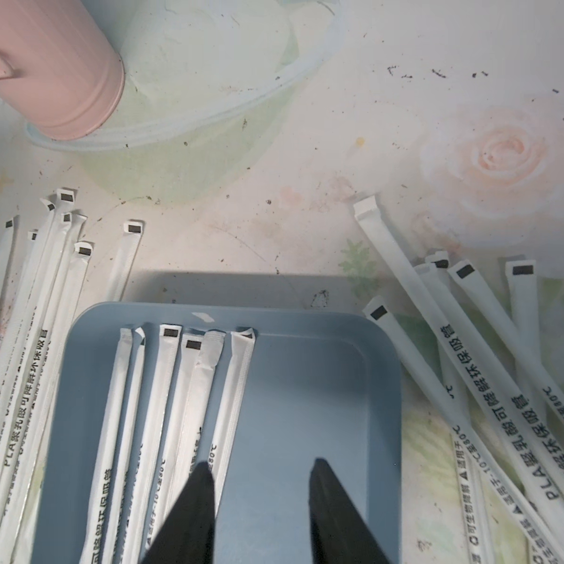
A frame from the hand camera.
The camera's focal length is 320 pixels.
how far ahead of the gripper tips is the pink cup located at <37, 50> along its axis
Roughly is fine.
19 cm
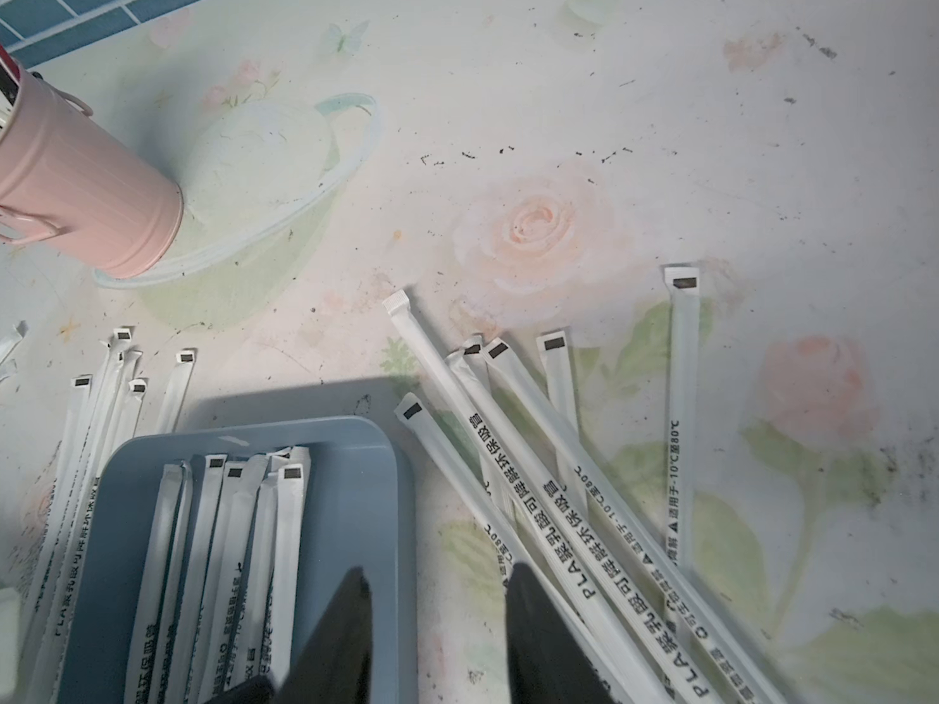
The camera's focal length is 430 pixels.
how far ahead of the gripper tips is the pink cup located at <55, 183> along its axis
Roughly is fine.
23 cm
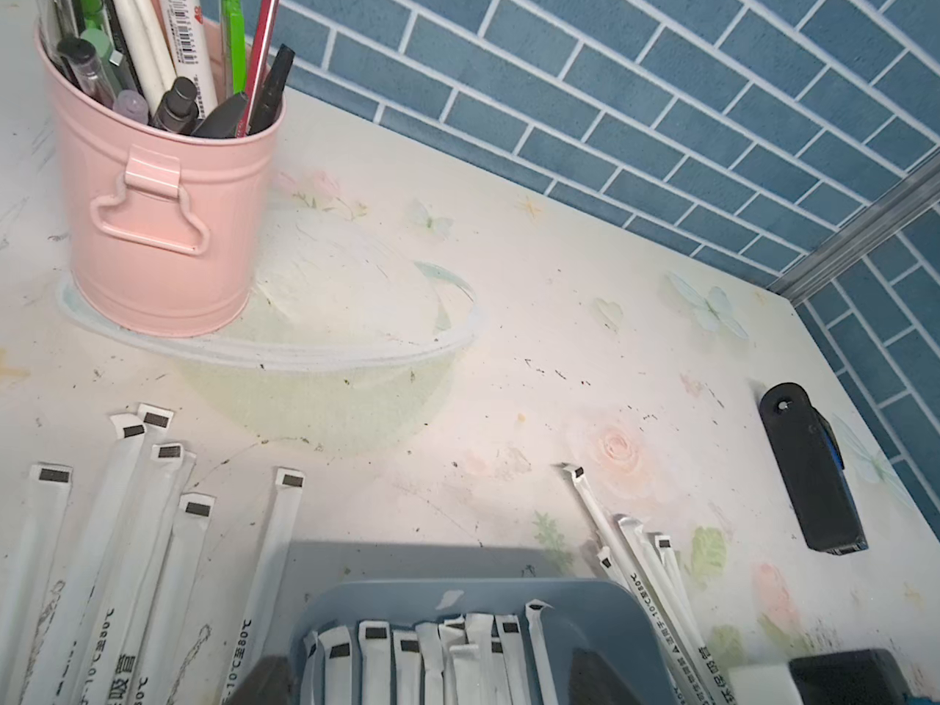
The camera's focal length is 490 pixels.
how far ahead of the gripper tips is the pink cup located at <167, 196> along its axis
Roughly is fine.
15 cm
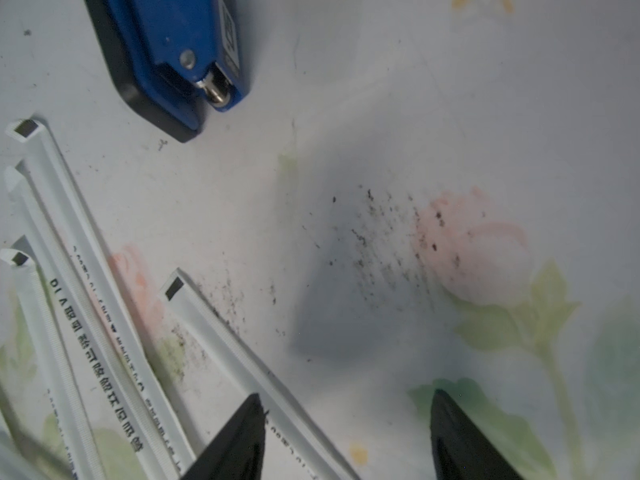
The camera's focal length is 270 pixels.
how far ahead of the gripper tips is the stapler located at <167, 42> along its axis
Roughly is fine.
5 cm
